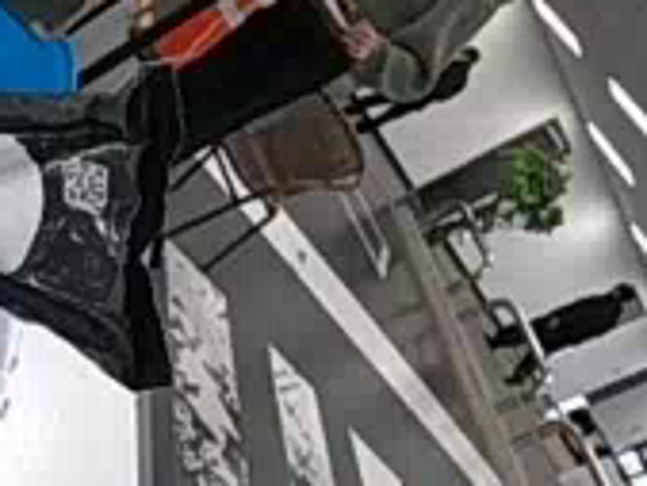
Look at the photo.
which is deeper pixel 266,396 or pixel 231,132 -> Pixel 266,396
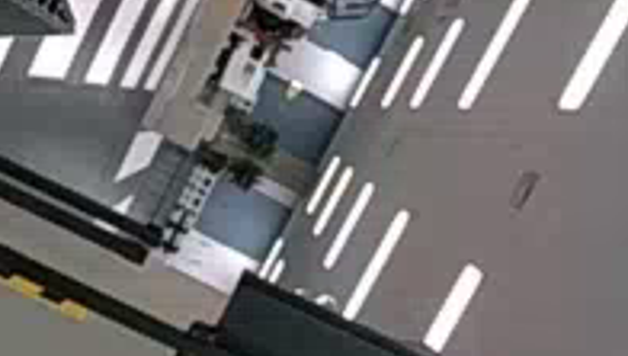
which is deeper pixel 597,181 or pixel 591,43 -> Pixel 591,43
